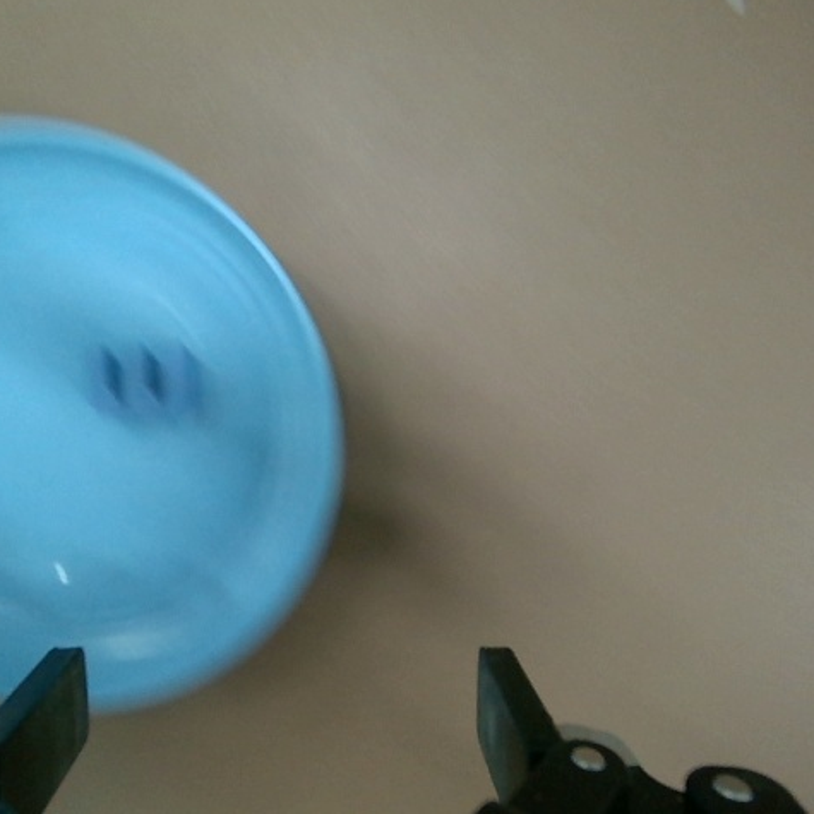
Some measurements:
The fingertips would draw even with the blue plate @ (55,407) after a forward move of 3.1 inches.
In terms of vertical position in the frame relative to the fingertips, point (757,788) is further down.
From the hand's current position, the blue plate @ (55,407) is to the left.
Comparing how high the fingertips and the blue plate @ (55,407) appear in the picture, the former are lower.
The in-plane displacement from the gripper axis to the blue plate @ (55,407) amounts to 3.4 inches to the left and 2.2 inches up.
